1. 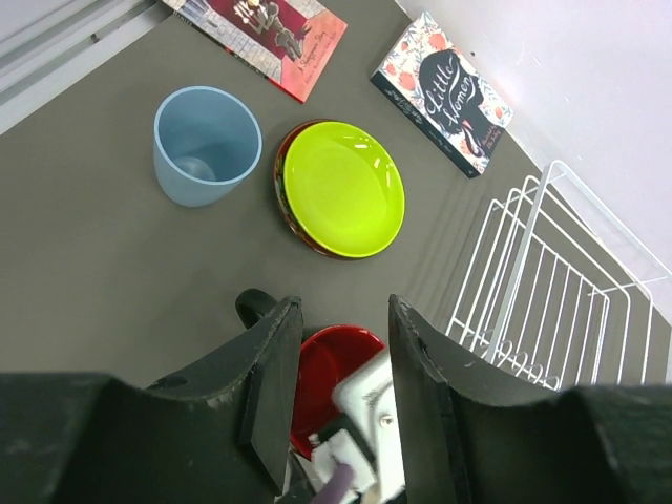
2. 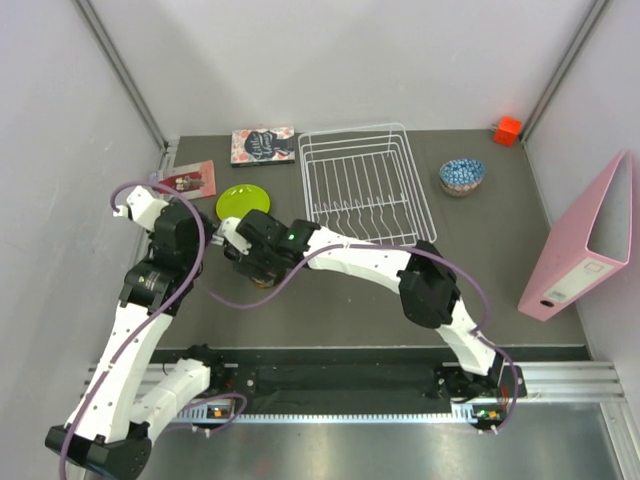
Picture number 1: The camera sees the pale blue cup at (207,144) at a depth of 376 mm.
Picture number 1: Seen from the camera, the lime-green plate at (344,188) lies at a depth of 453 mm.
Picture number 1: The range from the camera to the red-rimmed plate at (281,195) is 402 mm.
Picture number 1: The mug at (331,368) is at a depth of 394 mm.
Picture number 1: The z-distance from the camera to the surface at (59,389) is 34 mm.
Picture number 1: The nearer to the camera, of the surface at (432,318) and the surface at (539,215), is the surface at (432,318).
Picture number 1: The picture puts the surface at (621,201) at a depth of 632 mm.
